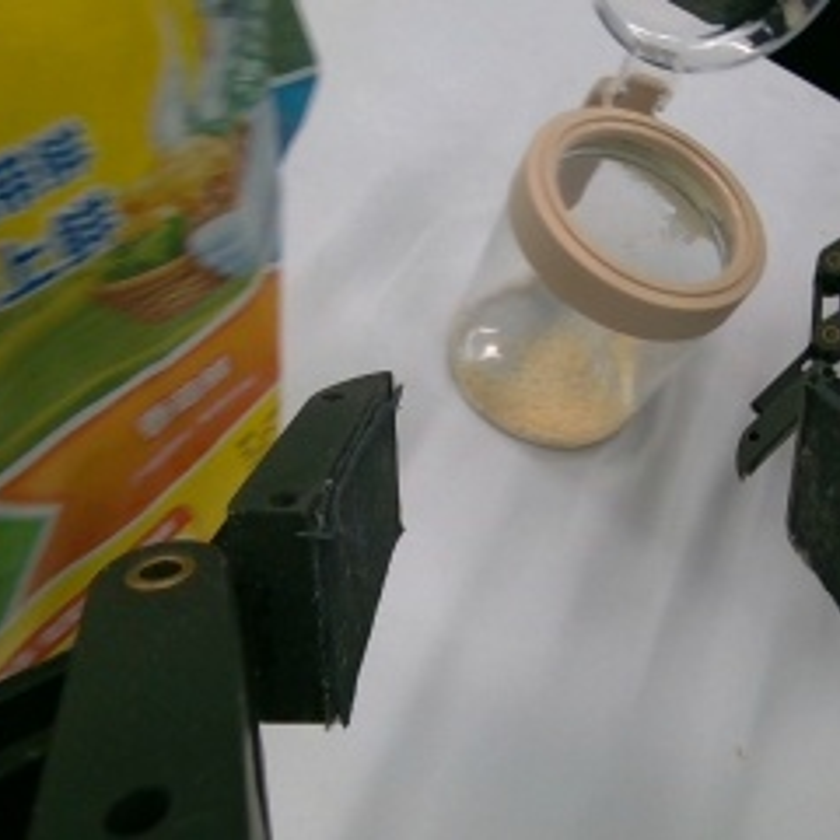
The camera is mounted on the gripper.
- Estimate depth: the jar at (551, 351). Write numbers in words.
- Twenty-five centimetres
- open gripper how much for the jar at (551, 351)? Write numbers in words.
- Seven centimetres
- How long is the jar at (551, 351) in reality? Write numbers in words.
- Twelve centimetres
